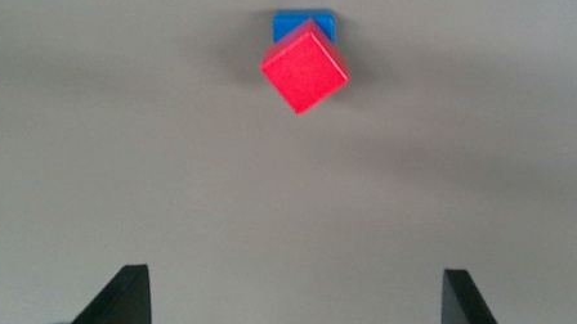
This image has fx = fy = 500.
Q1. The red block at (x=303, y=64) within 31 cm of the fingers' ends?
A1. Yes

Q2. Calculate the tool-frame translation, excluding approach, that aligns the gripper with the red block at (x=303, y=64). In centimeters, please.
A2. Left 1.0 cm, up 6.2 cm

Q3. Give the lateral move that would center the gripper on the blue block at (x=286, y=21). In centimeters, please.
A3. Left 2.5 cm

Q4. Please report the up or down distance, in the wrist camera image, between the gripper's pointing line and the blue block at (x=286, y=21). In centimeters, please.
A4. Up 9.5 cm

